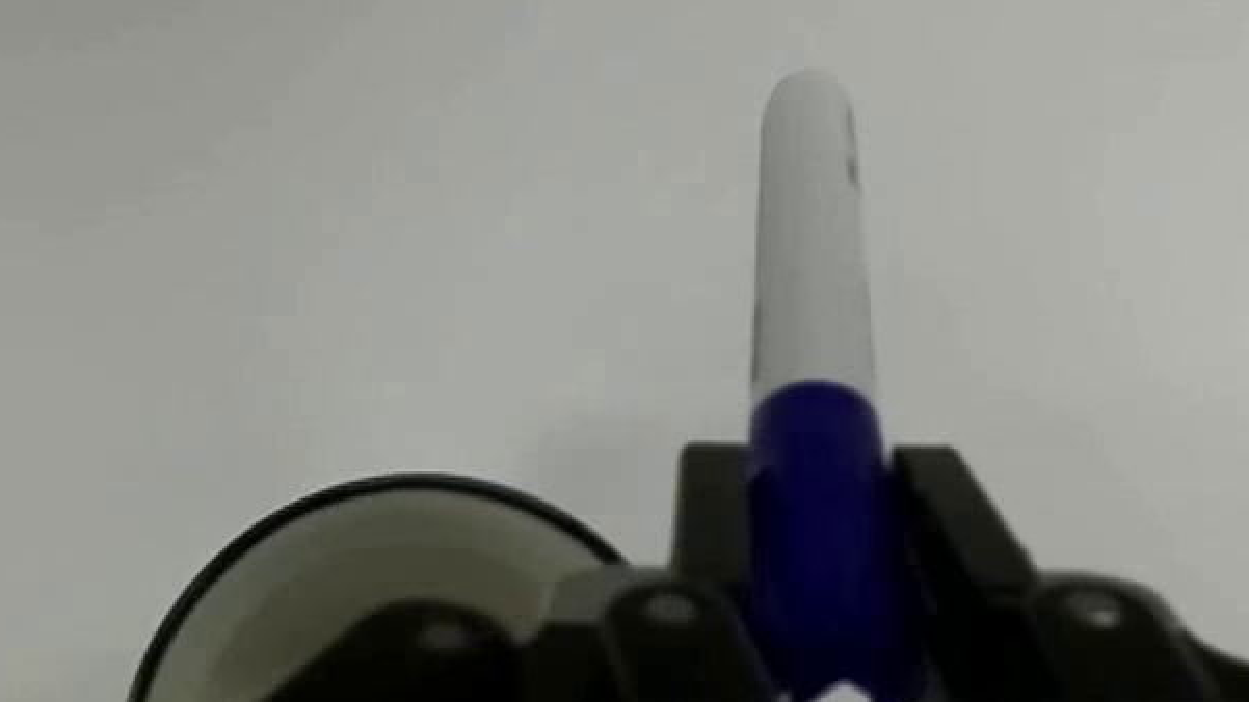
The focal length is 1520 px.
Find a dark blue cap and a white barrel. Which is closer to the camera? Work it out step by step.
Dark blue cap: at (819, 499), depth ≈ 15.9 cm
White barrel: at (815, 241), depth ≈ 20.4 cm
Comparison: 15.9 < 20.4
Closer: dark blue cap
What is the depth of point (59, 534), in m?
0.329
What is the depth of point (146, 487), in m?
0.334
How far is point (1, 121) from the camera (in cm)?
34.9
